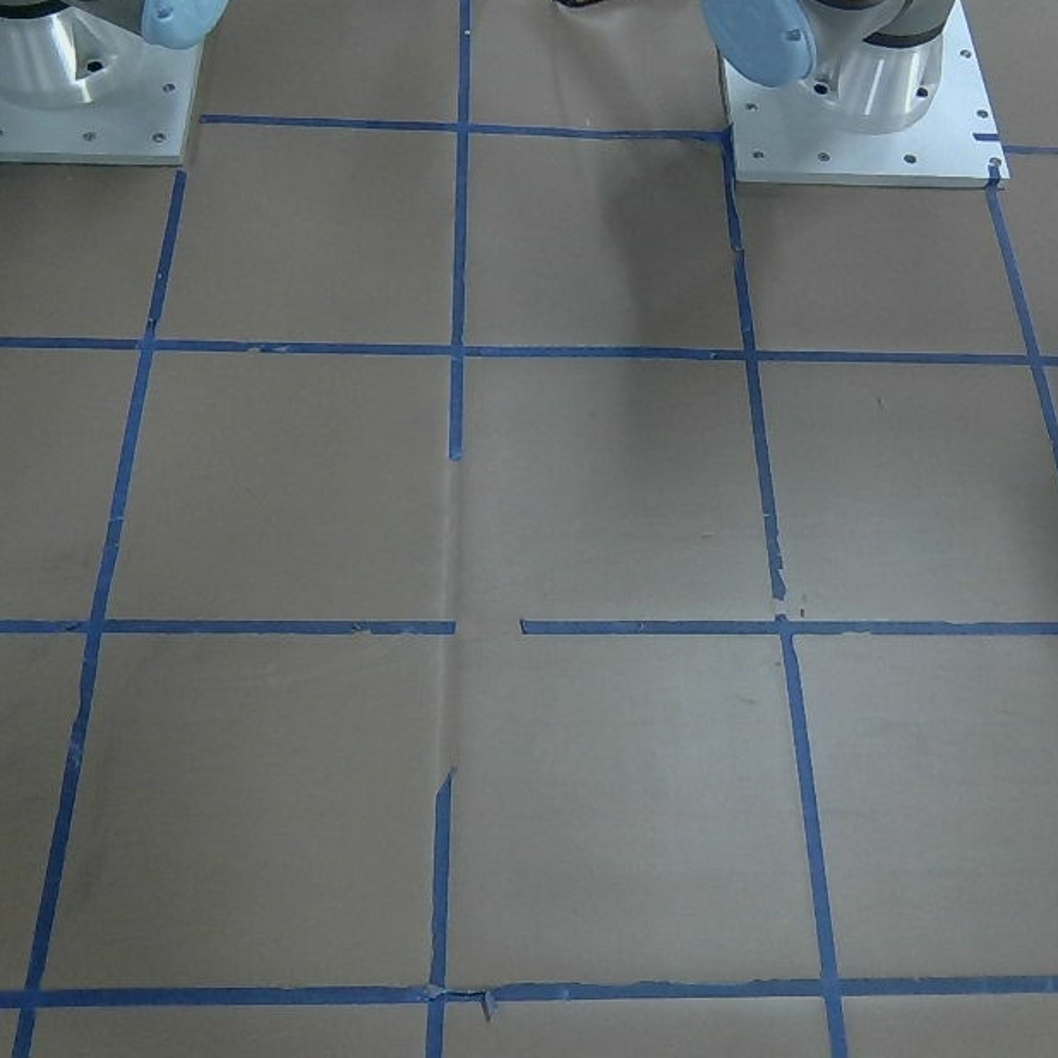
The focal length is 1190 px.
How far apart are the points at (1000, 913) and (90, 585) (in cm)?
65.9
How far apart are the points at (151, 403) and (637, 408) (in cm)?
38.2
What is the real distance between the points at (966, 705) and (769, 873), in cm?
19.0
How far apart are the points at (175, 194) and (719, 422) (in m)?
0.510
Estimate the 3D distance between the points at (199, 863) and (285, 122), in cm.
65.0
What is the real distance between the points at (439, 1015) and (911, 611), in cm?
42.8
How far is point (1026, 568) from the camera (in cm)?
90.0
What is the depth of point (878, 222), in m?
1.059
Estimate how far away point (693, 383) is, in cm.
96.6
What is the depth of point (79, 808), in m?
0.775
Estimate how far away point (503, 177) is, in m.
1.065
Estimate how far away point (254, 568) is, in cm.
86.8
